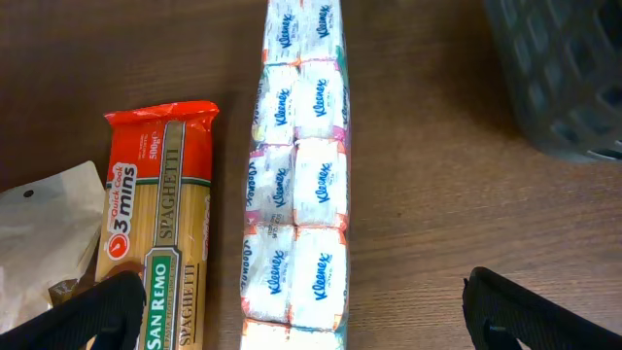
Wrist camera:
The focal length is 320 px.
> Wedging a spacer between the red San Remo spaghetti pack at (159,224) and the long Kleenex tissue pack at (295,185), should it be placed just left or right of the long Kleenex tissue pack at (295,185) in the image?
left
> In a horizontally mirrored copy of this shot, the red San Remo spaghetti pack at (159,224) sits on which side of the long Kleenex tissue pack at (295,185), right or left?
right
